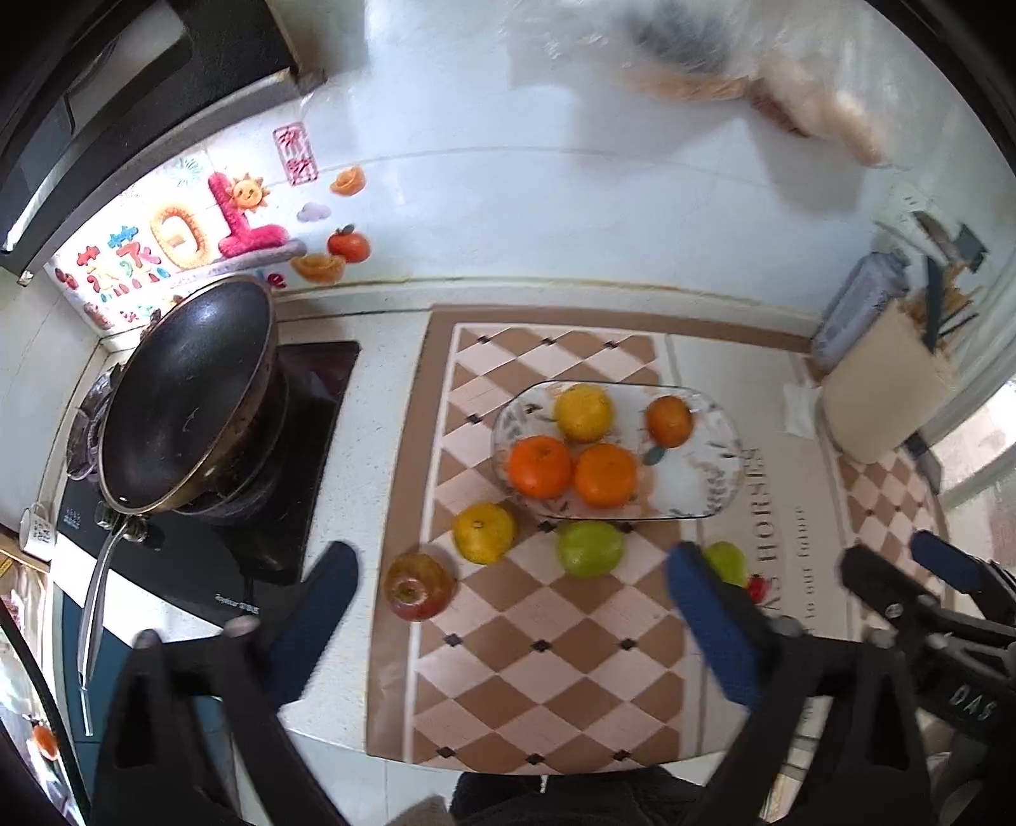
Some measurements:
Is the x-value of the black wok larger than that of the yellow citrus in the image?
no
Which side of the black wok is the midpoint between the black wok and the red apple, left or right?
right
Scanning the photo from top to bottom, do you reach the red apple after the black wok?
yes
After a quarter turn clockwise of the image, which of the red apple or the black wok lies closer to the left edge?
the red apple
